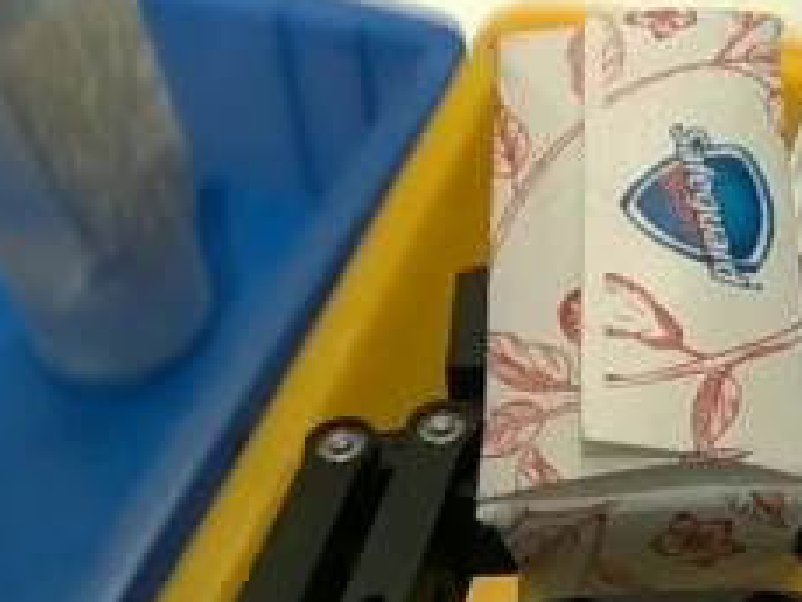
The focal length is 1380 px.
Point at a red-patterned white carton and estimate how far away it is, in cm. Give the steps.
Location: (649, 421)
Opposite edges: (492, 306), (800, 292)
Apparent size = √((800 − 492)² + (306 − 292)²) = 308 px
Actual size ≈ 3.4 cm
Depth = focal length × actual size ÷ apparent size = 1380 × 3.4 ÷ 308 = 15.2 cm
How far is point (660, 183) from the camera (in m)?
0.155
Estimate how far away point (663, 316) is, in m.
0.147
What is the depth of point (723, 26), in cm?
16.5
